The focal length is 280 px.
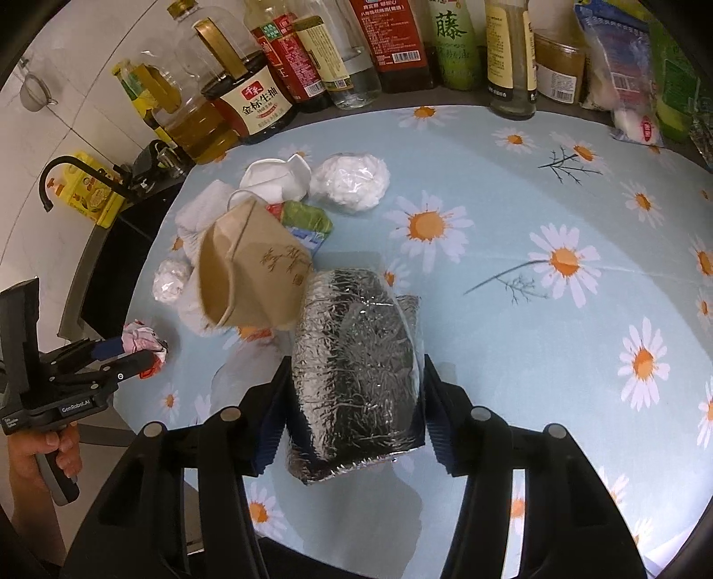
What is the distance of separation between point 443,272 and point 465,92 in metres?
0.240

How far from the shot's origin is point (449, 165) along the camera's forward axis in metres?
0.202

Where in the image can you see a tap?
(75, 160)

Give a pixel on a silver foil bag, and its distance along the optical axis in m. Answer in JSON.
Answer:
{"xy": [356, 364], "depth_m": 0.090}

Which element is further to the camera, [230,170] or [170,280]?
[230,170]

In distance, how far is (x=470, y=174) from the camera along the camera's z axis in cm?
19.2

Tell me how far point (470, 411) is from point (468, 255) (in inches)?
4.81

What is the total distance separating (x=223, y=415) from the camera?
71 millimetres

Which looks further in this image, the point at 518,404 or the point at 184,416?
the point at 184,416

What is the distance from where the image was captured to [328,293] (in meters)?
0.104

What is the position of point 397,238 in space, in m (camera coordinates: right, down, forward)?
(0.032, -0.041, 0.193)

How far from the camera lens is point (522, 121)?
0.194 meters

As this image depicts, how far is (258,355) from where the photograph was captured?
19.8 centimetres

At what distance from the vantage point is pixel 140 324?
0.208m

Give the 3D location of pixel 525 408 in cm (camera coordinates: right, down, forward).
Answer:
(10.0, 6.5, 12.6)

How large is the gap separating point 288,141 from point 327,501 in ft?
1.202

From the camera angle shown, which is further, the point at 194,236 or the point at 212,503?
the point at 194,236

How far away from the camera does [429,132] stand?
0.223 m

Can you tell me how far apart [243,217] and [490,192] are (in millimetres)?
177
